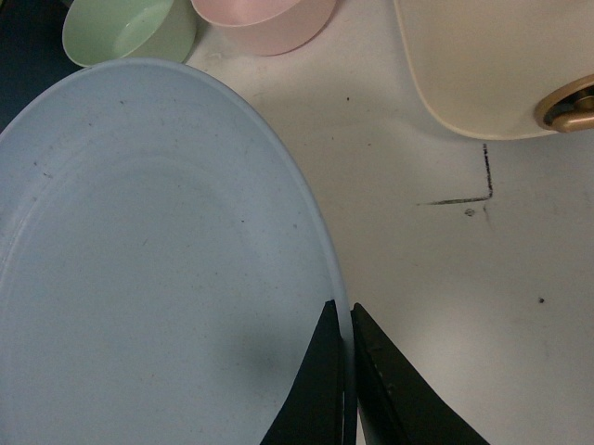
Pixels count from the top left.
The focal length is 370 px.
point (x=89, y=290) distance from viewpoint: 6.3 in
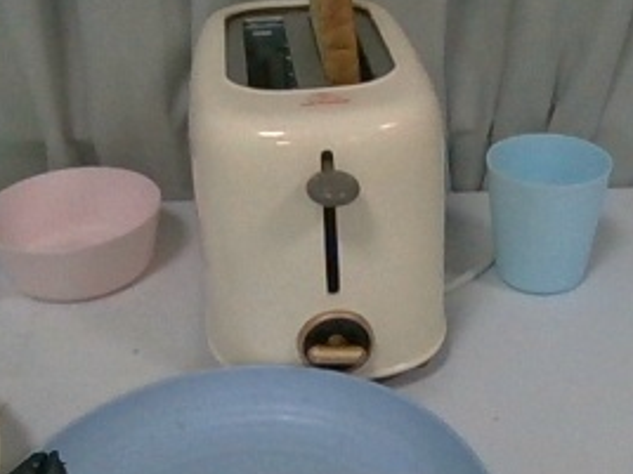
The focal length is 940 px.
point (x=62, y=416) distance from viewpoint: 20.0 in
